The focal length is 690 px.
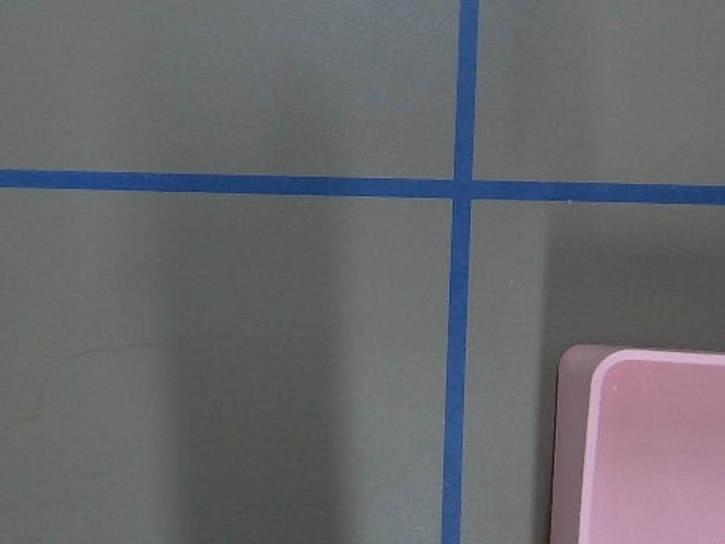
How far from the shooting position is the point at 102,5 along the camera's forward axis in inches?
15.15

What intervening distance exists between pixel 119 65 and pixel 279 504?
258 mm

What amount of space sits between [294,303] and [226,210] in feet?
0.21

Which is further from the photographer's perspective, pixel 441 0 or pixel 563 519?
pixel 441 0

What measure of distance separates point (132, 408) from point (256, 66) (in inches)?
7.90

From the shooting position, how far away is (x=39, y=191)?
1.276 ft

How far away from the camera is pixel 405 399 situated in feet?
1.23

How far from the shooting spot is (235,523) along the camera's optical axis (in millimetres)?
382

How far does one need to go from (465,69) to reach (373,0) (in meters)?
0.06

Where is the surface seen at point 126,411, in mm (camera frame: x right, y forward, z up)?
(-131, 386, -77)

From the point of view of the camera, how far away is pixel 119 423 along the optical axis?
1.269 ft

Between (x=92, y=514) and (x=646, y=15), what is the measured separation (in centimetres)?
40.6

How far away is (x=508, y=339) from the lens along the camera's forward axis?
1.217 feet

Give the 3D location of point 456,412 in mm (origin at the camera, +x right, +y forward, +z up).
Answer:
(50, 374, -76)

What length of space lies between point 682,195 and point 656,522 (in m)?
0.17

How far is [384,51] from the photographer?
37.4 centimetres

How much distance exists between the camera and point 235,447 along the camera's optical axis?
382mm

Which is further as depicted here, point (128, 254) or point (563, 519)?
point (128, 254)

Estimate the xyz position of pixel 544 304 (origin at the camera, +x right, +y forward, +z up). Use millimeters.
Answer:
(97, 369, -18)

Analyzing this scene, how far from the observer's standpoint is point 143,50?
384 mm

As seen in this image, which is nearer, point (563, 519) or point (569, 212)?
point (563, 519)
